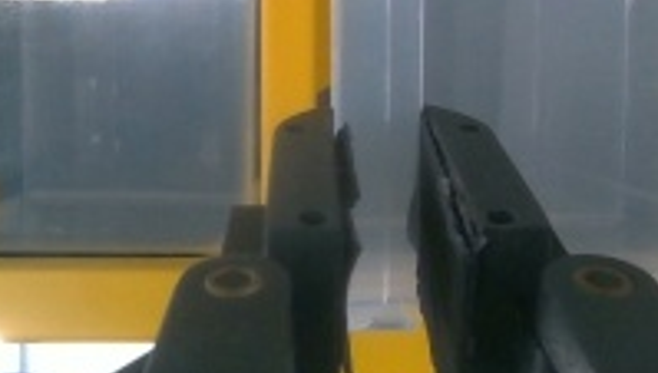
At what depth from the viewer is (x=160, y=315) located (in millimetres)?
155

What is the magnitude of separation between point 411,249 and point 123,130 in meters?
0.096

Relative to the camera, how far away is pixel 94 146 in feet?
0.548

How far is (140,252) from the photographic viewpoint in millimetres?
159

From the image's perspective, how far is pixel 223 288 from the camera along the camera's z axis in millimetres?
69

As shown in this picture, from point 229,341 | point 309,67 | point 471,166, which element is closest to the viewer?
point 229,341

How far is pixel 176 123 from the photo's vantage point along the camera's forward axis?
6.65 inches

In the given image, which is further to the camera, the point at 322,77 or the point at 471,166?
the point at 322,77

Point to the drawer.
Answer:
(583, 28)

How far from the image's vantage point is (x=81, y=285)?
153 millimetres

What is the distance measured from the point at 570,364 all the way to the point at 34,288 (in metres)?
0.122

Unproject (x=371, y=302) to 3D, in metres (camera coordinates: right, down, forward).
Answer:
(0.005, 0.015, 0.094)

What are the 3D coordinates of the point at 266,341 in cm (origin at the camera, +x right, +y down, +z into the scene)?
(-0.5, 1.3, 6.0)

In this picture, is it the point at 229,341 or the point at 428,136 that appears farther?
the point at 428,136

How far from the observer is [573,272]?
2.83 inches

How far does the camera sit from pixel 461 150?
8.9cm

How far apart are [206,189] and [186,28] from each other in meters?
0.039

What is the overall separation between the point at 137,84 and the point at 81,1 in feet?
0.075
